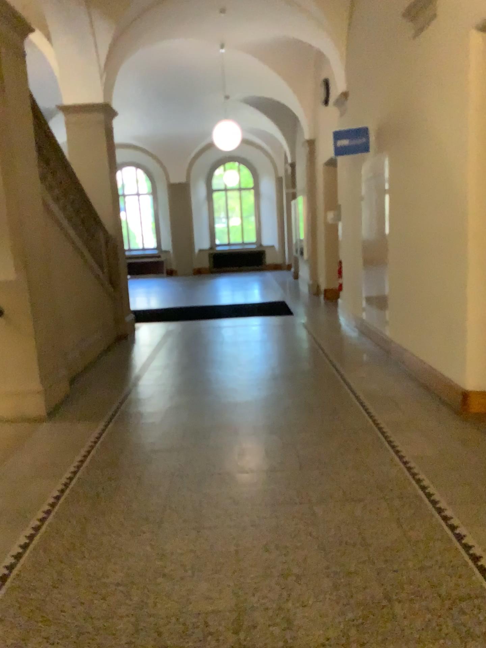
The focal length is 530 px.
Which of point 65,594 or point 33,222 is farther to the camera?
point 33,222

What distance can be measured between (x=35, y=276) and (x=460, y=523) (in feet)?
12.0

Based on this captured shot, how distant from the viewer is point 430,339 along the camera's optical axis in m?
4.46

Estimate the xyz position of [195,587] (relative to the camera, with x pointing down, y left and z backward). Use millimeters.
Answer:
(1136, 198, -2232)

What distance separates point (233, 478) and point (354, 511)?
768 mm

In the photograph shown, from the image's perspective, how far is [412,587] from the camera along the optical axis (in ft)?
7.09

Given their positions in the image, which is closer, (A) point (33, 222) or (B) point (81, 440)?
(B) point (81, 440)

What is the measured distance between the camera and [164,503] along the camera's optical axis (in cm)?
293

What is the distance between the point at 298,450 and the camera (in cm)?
352

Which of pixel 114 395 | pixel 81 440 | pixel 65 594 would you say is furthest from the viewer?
pixel 114 395

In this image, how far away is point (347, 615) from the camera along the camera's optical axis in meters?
2.03

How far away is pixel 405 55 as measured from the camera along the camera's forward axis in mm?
4871

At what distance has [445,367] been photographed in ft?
13.8

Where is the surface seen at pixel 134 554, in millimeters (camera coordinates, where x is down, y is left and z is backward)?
(1111, 504, -2484)

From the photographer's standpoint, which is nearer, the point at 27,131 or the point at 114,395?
the point at 27,131

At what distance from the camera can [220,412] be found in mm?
4324

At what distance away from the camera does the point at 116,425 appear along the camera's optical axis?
4.19 meters

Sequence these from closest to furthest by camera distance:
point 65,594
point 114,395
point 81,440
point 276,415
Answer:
point 65,594, point 81,440, point 276,415, point 114,395

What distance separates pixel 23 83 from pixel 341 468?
3.90 metres

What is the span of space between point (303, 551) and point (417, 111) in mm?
3737

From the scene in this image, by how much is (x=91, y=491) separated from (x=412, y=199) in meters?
3.56

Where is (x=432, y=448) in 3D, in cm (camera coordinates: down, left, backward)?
(85, -124, -344)

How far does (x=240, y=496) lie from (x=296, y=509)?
1.11ft
